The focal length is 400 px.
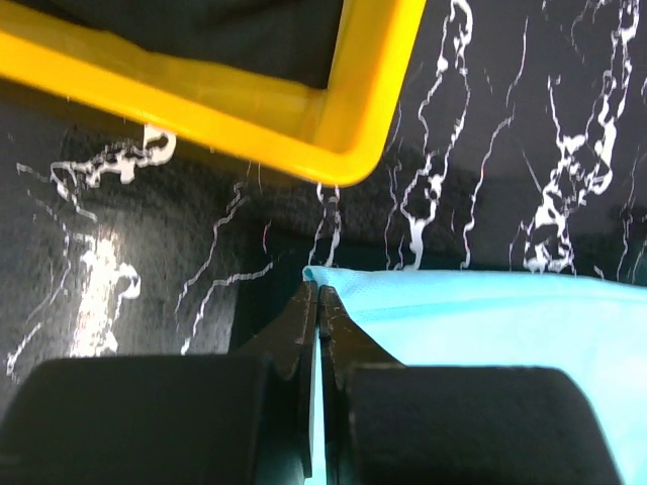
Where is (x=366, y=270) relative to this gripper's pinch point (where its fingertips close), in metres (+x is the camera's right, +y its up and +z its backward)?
(0.026, 0.005, -0.082)

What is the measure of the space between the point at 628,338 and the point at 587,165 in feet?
0.463

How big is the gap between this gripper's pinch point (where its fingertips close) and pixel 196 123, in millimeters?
76

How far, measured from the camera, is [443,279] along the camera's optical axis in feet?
0.801

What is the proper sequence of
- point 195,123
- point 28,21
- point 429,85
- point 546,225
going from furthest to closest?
point 546,225 > point 429,85 > point 28,21 > point 195,123

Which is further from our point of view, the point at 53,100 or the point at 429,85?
the point at 429,85

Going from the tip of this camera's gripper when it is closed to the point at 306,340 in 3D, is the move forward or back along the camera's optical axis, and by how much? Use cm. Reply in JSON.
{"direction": "back", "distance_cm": 5.7}

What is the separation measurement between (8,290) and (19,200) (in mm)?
42

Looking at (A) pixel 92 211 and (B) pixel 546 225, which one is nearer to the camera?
(A) pixel 92 211

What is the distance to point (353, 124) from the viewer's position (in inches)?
6.36

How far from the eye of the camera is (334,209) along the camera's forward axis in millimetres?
221

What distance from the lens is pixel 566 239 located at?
274mm

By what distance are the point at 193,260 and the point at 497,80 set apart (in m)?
0.210

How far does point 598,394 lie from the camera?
0.995 ft

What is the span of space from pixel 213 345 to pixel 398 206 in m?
0.130

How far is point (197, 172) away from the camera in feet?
0.650

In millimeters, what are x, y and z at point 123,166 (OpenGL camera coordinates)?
(-97, 38, -188)

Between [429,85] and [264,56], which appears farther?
[429,85]

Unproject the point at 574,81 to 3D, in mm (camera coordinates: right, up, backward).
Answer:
(167, 110, -260)

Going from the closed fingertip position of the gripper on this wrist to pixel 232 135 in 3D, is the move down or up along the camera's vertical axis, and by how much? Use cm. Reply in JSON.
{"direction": "up", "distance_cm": 5.9}

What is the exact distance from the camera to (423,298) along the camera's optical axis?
244 millimetres

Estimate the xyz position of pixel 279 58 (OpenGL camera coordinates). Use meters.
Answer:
(-0.021, 0.088, -0.184)

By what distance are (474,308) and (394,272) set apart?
0.066m

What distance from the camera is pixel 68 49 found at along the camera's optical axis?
0.174 m

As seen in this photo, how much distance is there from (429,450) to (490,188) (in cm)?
24.7

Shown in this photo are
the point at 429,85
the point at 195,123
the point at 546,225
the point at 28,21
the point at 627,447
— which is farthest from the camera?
the point at 627,447

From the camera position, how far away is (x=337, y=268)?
22.5 cm
